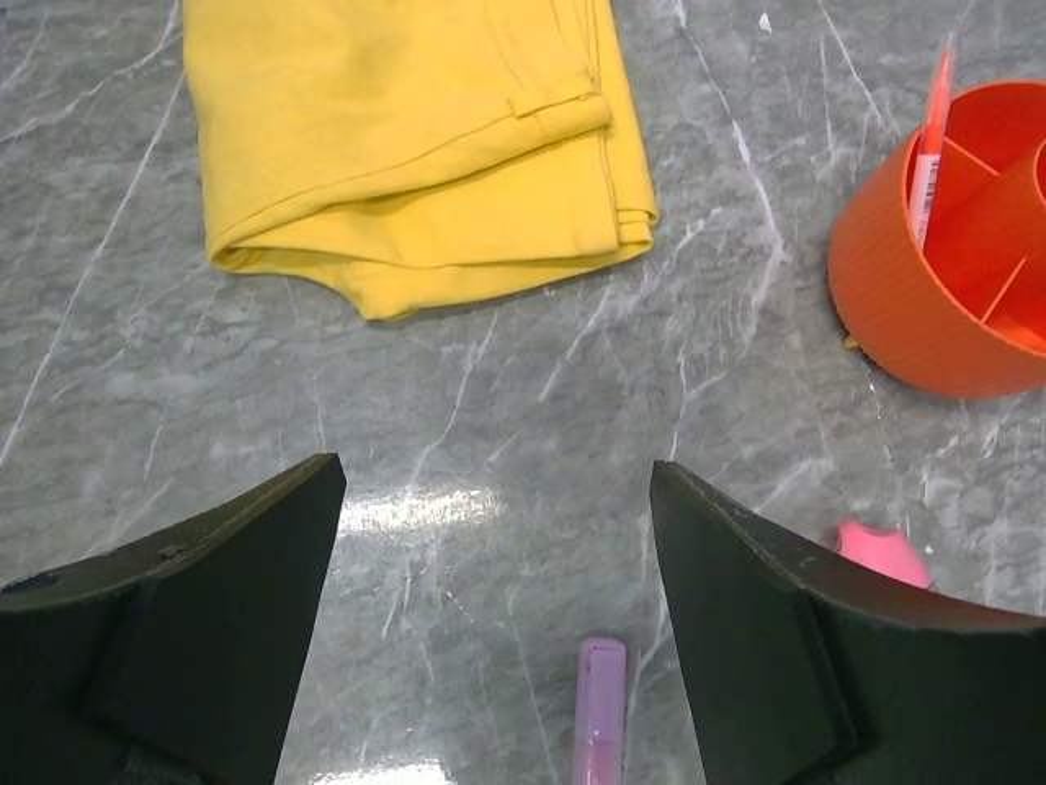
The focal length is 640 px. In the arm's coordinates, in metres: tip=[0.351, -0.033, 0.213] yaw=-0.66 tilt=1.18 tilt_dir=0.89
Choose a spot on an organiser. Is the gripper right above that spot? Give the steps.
Organiser: pixel (950, 318)
Going straight down, the gripper lands at: (490, 541)
Gap right in the image ≈ 0.209 m
Gap up in the image ≈ 0.096 m
Image right, in the arm's axes = (cos(yaw), sin(yaw)) = (cos(-0.66), sin(-0.66)) = (0.790, -0.613)
Image up, in the arm's axes = (-sin(yaw), cos(yaw)) = (0.613, 0.790)
Move = gap right * image right + gap up * image up = 0.209 * (0.790, -0.613) + 0.096 * (0.613, 0.790) = (0.224, -0.052) m
Target = tip + move = (0.351, -0.033) + (0.224, -0.052) = (0.575, -0.085) m
Distance to move = sqrt(0.224^2 + (-0.052)^2) = 0.230 m
Lined up (within 0.02 m)? 0.230 >= 0.02, so no
